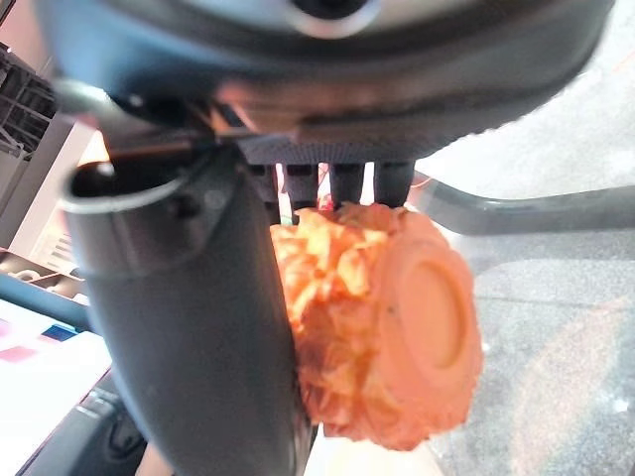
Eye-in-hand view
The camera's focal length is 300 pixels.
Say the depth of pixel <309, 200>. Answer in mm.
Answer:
163 millimetres
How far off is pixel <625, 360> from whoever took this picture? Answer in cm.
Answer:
36.5 centimetres
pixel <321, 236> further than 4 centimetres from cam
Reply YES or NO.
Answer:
YES
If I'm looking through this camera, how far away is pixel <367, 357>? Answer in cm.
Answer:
8.5 centimetres
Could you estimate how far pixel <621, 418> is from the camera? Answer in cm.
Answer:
35.1 centimetres
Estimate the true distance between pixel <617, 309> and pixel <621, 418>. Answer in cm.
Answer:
13.3 centimetres
